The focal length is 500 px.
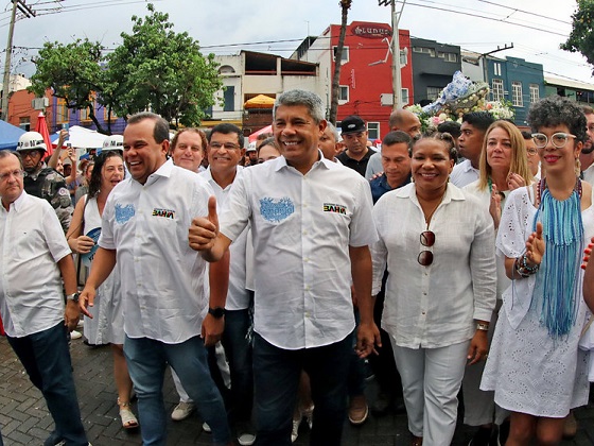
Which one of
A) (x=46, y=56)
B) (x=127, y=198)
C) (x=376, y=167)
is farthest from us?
(x=46, y=56)

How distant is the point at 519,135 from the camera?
139 inches

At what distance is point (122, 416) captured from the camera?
3928 millimetres

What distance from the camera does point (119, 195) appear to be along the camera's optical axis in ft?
10.2

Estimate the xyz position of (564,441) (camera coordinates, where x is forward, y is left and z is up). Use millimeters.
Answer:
(3473, -1863, -1516)

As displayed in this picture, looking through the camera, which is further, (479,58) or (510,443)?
(479,58)

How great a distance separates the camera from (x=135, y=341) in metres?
3.03

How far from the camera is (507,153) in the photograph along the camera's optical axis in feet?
11.5

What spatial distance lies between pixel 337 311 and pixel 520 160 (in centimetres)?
180

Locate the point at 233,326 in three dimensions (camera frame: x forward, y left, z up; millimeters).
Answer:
(3643, 459, -752)

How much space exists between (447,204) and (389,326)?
86 cm

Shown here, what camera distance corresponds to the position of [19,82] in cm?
4570

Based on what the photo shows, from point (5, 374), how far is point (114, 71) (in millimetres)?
21464

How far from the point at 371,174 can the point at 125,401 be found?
3.12 m

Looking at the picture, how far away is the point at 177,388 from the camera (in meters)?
4.16

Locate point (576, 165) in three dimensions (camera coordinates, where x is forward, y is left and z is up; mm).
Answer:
(2757, -1543, 319)

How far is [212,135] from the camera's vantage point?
400 centimetres

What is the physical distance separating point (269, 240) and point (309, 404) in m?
1.82

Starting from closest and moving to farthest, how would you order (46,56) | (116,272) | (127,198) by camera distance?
(127,198)
(116,272)
(46,56)

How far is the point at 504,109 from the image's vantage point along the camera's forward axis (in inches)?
239

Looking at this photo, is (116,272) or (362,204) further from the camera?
(116,272)

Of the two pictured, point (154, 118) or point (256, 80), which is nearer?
point (154, 118)

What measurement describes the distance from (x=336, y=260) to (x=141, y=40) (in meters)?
24.0
